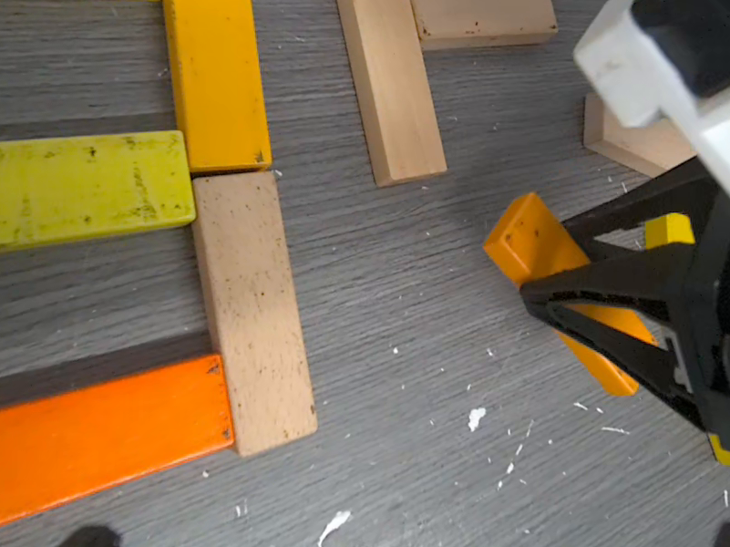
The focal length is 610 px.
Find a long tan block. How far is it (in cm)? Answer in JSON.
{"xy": [398, 118], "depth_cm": 25.6}
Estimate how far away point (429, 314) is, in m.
0.267
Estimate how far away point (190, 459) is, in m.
0.195
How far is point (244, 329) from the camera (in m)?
0.209
